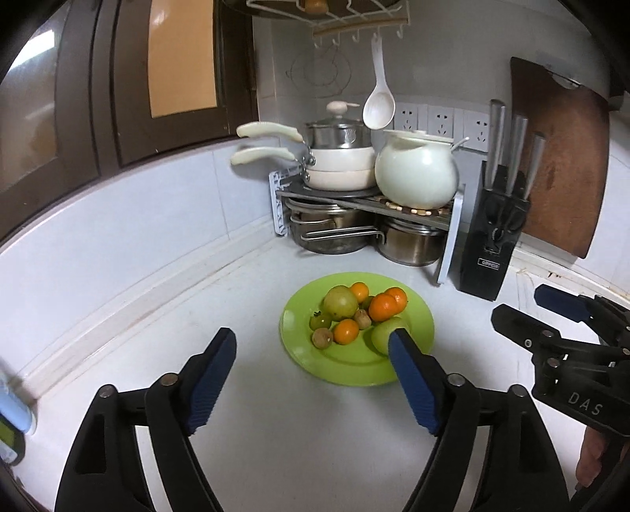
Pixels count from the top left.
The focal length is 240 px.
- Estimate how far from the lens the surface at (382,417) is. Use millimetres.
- 223 millimetres.
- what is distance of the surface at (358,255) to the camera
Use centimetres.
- 51.7 centimetres.
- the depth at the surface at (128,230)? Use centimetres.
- 32.1 centimetres.
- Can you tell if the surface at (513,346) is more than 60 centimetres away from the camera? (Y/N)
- N.
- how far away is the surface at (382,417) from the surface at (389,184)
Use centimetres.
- 34.0 centimetres.
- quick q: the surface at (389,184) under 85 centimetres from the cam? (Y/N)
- Y.
